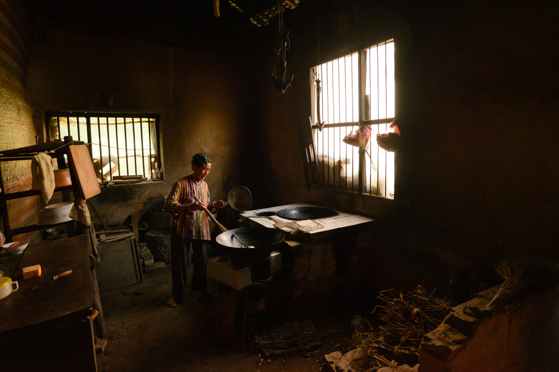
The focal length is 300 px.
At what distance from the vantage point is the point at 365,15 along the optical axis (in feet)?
13.9

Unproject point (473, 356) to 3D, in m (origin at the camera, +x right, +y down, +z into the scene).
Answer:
(1.35, 1.19, 2.10)

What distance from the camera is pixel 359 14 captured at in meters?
4.34

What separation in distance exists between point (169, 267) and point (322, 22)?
17.5 feet

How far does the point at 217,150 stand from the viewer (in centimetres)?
706

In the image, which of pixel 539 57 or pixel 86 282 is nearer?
pixel 86 282

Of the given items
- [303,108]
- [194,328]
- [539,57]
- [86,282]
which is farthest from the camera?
[303,108]

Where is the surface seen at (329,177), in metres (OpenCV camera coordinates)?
(0.88, -0.15, 5.29)

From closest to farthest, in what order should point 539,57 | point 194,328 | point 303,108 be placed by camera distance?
point 539,57 → point 194,328 → point 303,108

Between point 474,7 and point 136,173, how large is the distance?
20.5 feet

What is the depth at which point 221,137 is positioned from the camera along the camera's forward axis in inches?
280

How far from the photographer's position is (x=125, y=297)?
4844 mm

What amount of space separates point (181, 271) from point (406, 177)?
3.45 meters

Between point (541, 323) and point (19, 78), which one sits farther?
point (19, 78)

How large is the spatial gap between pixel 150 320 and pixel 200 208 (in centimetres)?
171

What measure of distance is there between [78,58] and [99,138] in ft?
4.88

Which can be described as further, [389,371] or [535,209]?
[535,209]

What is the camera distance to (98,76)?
5754 mm

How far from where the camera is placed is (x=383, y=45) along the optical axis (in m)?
4.11

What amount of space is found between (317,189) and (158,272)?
3.42 m

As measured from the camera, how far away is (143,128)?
643 centimetres

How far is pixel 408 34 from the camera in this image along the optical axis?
12.1 feet

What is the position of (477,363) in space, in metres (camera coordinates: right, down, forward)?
(1.41, 1.27, 2.15)
